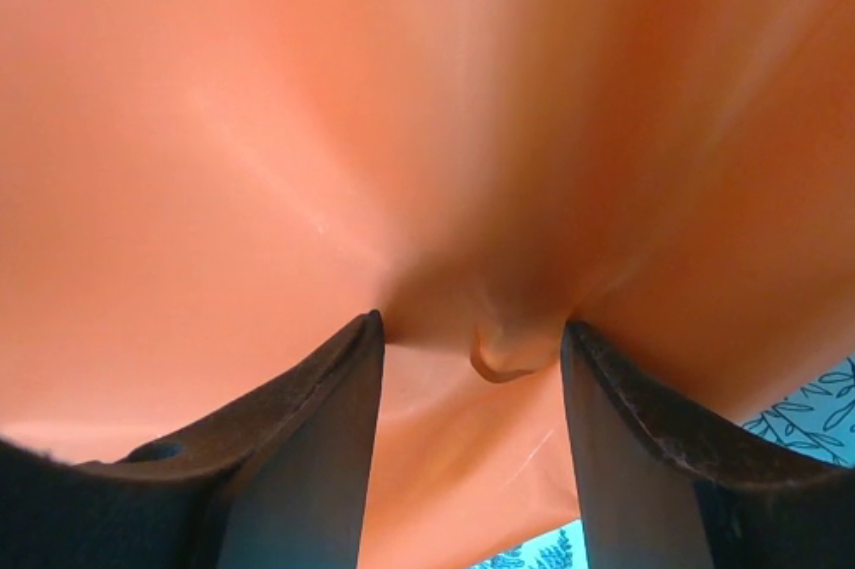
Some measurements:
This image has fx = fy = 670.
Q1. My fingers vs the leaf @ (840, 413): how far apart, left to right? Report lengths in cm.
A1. 6.8 right

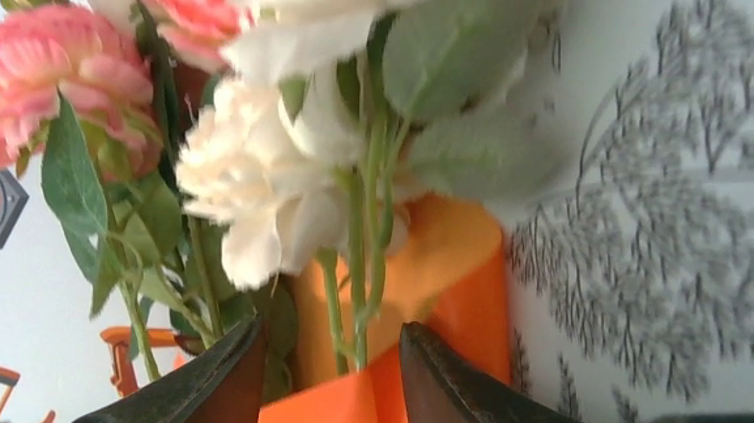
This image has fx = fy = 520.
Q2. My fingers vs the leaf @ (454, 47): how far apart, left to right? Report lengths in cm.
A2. 2.4 right

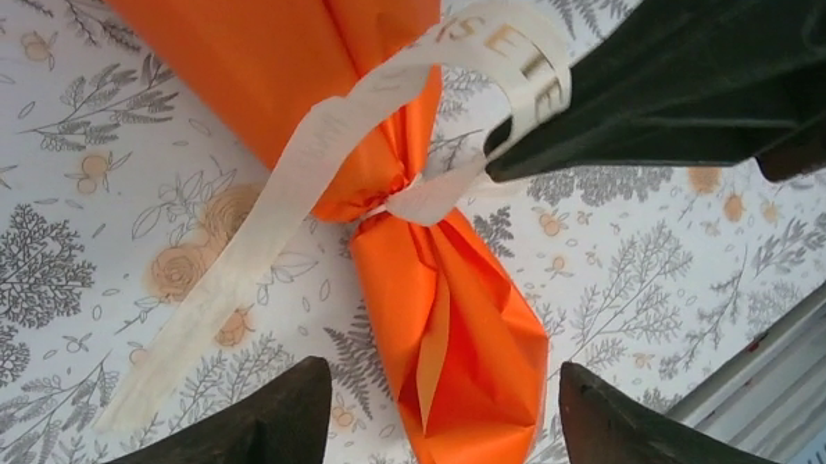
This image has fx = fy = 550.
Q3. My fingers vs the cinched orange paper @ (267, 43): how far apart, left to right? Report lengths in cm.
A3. 7.7 left

